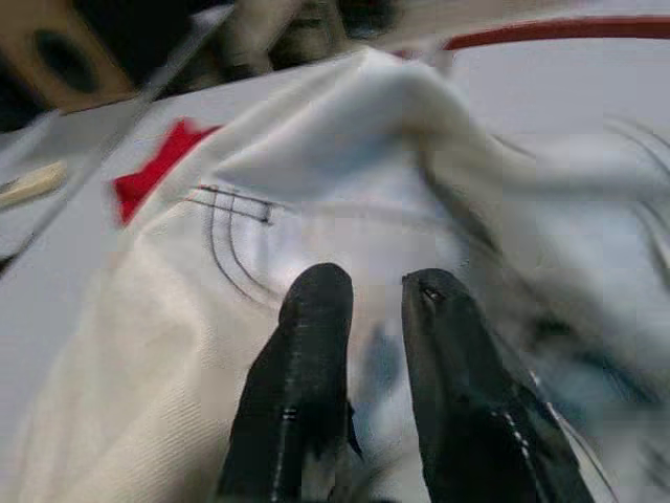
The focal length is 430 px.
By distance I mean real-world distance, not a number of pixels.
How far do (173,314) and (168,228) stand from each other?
3.6cm

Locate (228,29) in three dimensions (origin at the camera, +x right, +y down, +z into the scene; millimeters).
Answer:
(-233, -469, 907)

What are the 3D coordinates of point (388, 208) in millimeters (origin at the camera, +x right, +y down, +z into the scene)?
(18, -14, 149)

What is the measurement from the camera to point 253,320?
12.7 cm

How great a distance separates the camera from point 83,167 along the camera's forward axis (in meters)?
0.60

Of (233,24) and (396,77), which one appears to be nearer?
(396,77)

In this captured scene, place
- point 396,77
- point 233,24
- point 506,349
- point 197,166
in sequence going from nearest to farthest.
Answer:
point 506,349, point 396,77, point 197,166, point 233,24

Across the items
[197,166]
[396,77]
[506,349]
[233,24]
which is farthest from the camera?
[233,24]

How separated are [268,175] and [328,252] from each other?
0.109 ft

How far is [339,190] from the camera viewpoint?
149 mm

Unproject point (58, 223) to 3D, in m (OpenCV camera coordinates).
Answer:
(-0.342, -0.031, 0.517)

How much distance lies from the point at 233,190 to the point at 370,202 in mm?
48

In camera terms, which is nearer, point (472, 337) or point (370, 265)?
point (472, 337)

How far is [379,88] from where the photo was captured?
114 mm

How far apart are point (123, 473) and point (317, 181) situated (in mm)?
98

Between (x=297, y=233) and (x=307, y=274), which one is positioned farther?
(x=297, y=233)

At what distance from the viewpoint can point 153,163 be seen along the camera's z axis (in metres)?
0.45

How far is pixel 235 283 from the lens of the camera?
0.14 meters

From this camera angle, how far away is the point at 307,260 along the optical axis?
0.15 m

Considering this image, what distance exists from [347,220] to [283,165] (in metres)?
0.03

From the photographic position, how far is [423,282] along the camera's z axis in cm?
8.6

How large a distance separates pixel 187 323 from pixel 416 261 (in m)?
0.07

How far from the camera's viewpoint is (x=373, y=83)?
0.11m
